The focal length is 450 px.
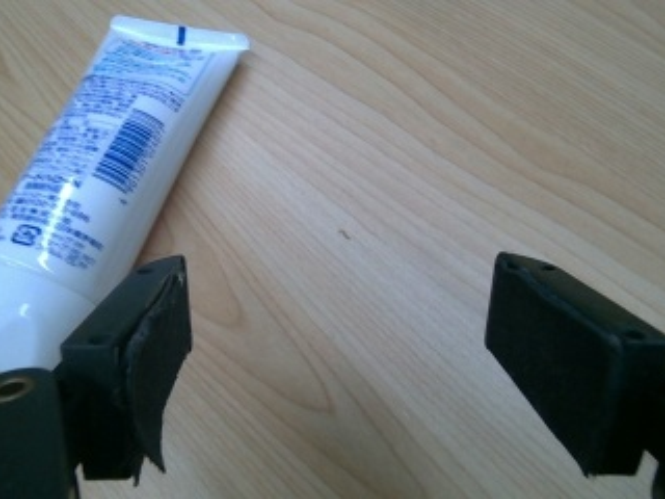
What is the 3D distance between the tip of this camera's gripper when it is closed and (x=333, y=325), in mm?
41

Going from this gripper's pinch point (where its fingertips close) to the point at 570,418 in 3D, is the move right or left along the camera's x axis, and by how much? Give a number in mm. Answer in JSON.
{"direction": "right", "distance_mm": 38}

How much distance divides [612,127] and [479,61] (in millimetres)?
61

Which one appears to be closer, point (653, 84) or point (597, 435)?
point (597, 435)

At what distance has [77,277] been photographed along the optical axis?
11.8 cm

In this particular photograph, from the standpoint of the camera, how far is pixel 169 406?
13.5cm

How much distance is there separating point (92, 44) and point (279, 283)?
0.473 ft

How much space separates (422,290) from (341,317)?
0.097ft

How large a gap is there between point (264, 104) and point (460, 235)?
0.310ft

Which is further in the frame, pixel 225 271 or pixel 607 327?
pixel 225 271

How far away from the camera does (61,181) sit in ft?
0.410

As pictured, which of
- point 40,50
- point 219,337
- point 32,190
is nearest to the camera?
point 32,190

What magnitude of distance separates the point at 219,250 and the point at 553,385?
0.113 meters

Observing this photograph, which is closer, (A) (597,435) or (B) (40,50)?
(A) (597,435)

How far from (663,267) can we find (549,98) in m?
0.080

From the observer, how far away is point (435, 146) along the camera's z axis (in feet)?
0.598

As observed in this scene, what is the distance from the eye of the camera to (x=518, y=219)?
6.74 inches

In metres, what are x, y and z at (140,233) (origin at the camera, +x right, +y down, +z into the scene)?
(-0.062, -0.005, 0.140)

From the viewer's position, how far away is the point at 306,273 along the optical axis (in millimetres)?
156

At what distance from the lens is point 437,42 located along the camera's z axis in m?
0.207

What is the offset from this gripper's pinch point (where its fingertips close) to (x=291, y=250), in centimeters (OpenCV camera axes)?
(-1.5, -0.6, 4.7)

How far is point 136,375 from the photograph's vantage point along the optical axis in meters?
0.064

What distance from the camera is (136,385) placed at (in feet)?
0.209

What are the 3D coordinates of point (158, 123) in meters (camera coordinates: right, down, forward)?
(-0.059, -0.042, 0.148)

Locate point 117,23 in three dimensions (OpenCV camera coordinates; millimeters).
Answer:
(-93, -98, 188)

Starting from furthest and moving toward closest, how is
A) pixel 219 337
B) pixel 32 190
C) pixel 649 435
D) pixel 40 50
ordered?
pixel 40 50 → pixel 219 337 → pixel 32 190 → pixel 649 435

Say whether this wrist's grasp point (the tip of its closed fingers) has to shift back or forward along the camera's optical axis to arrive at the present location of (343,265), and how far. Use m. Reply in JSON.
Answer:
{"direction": "forward", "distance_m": 0.046}
